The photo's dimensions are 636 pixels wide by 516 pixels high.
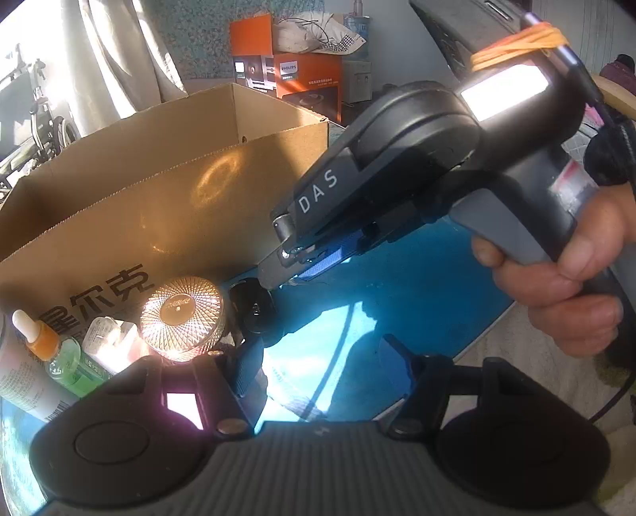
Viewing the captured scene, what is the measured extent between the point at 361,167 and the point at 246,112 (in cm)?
29.6

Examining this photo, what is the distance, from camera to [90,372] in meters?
0.140

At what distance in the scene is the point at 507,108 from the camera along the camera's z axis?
2.90 inches

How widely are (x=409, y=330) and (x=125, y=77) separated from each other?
4.408ft

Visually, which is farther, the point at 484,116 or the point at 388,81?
the point at 388,81

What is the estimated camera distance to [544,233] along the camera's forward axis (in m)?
0.096

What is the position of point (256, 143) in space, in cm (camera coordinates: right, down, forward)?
(-3.9, -7.6, 16.8)

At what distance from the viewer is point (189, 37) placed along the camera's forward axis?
1.307 meters

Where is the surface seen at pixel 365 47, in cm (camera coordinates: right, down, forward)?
(35.2, -173.9, 183.8)

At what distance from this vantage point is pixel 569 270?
89 mm

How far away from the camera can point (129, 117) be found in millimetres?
268

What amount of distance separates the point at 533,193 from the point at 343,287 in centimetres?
16.6

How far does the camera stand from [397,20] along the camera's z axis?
75.61 inches

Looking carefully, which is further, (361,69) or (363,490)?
(361,69)

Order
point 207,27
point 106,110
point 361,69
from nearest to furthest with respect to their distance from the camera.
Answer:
point 106,110, point 207,27, point 361,69

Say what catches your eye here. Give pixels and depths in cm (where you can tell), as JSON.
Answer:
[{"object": "gold faceted lid", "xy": [183, 317], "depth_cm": 16.3}, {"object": "orange-capped green dropper bottle", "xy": [55, 353]}, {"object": "glossy blue sea-print counter", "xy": [417, 286], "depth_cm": 23.7}, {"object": "open brown cardboard box", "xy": [158, 190], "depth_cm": 14.9}]

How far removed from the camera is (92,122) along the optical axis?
2.846 feet
